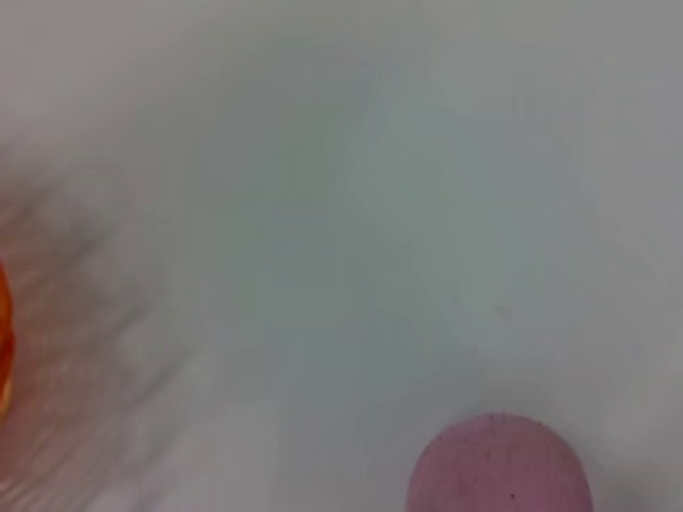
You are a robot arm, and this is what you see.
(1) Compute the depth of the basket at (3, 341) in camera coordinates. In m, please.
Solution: 0.197 meters.
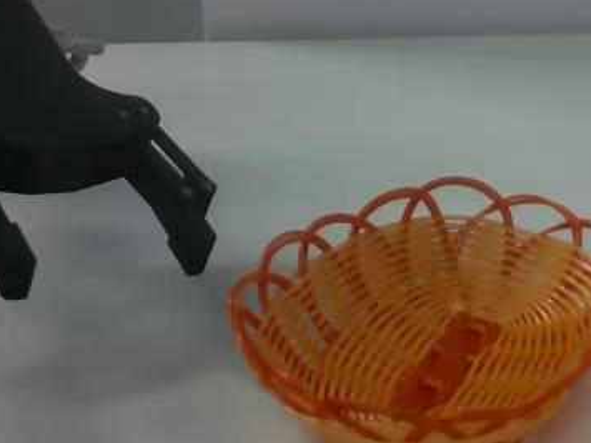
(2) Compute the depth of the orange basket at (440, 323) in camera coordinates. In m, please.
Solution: 0.373 meters.
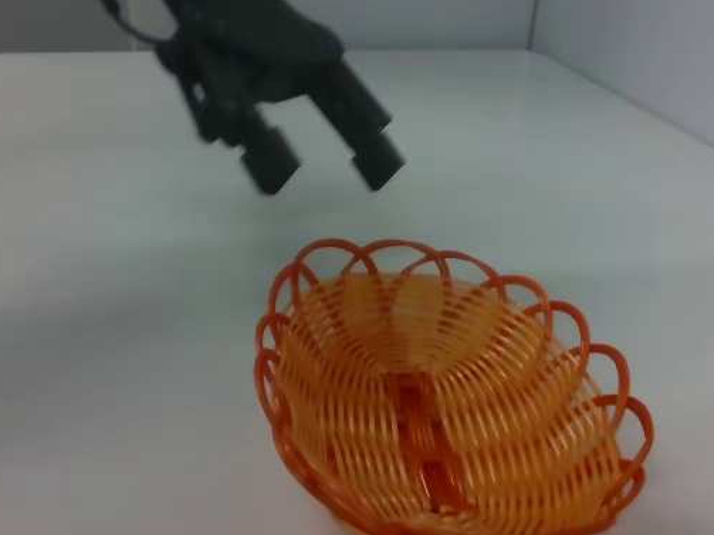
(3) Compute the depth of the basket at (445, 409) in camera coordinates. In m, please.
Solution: 0.329 meters.
